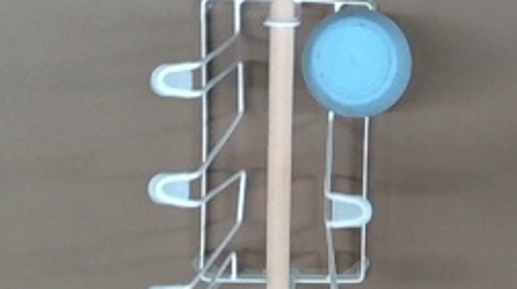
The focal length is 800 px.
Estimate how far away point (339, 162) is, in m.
0.64
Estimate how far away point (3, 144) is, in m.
0.63
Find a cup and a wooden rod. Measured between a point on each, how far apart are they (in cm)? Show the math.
Cup: at (360, 64), depth ≈ 47.0 cm
Wooden rod: at (277, 191), depth ≈ 46.3 cm
Difference across the image ≈ 8.8 cm
Depth difference = 47.0 − 46.3 = 0.7 cm
Distance = √(difference across the image² + depth difference²) = √(8.8² + 0.7²) = 8.8 cm
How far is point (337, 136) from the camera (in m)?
0.64
